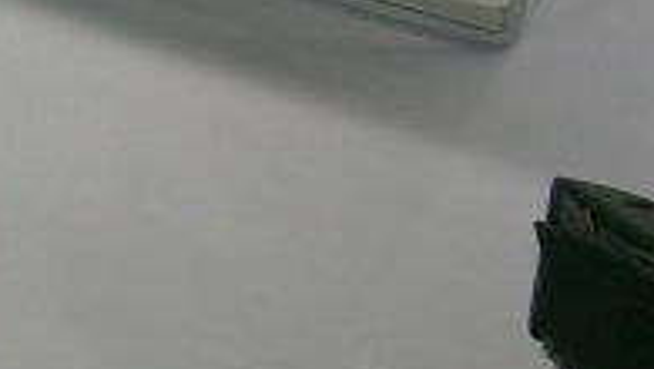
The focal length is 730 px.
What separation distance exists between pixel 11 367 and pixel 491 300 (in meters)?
0.13

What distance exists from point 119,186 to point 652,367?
169 mm

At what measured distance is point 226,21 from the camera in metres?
0.26

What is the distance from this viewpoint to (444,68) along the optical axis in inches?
9.52

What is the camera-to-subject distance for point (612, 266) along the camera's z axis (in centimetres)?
8.6

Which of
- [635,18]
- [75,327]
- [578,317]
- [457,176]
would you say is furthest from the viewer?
[635,18]

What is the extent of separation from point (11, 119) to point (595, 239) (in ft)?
0.66

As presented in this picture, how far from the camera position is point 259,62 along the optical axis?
24.5 centimetres

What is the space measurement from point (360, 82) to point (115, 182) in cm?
8.5

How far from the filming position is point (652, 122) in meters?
0.23

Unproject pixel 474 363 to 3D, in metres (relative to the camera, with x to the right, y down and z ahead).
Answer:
(0.035, 0.044, 0.191)

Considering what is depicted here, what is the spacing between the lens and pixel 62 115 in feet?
0.77

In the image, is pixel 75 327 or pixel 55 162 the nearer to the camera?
pixel 75 327

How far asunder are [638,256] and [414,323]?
0.381ft

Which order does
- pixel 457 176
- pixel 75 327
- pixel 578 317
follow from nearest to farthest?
pixel 578 317
pixel 75 327
pixel 457 176

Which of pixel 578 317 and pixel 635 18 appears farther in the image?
pixel 635 18

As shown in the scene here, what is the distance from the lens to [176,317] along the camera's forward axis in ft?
0.64

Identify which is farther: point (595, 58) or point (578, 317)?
point (595, 58)

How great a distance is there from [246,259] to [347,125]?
55 millimetres

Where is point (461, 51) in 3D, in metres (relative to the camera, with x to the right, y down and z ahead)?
(0.042, -0.043, 0.246)

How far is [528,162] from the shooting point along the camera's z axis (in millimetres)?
222

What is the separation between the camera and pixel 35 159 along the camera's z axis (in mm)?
224

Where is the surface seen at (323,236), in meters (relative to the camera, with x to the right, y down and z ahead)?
(-0.002, 0.015, 0.210)
